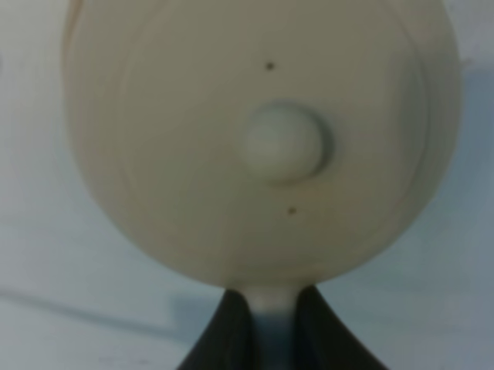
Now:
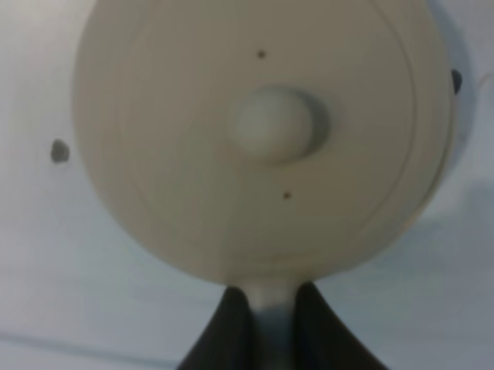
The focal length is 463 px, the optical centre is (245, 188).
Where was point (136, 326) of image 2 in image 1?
[56, 276]
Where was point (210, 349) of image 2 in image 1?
on the gripper
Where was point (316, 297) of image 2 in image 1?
on the gripper
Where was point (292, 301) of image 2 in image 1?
on the gripper
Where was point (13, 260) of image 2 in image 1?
out of view
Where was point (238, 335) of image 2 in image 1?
on the gripper
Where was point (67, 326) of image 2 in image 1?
out of view
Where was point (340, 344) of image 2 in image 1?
on the gripper
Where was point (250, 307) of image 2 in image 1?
on the gripper
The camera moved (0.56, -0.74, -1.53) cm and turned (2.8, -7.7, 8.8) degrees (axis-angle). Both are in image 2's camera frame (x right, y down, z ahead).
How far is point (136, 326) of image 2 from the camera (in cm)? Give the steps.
Match in image 1: (56, 276)
Lens distortion: small
Corrected for the turn = (56, 276) rotated by (-2.8, 7.7, -8.8) degrees = (140, 318)
Shift in y = 318 − 326 = -8 px, too small to triangulate
Estimated depth ≈ 17.7 cm
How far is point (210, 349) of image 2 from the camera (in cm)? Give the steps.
Match in image 1: it moves with the camera, so can't triangulate
Estimated depth ≈ 8.6 cm
